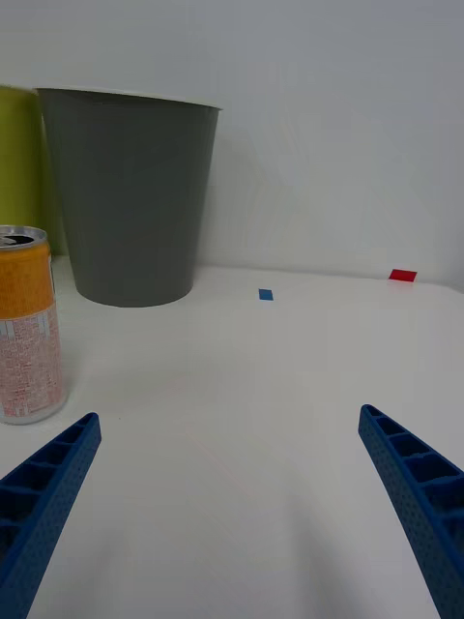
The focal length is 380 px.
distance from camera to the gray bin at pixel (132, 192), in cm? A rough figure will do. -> 39 cm
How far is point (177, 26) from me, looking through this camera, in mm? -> 480 mm
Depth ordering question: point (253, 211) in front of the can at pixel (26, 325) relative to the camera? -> No
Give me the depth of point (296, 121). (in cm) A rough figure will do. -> 53 cm
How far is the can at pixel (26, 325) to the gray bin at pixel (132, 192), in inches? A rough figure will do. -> 8 in
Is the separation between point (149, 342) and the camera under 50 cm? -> Yes
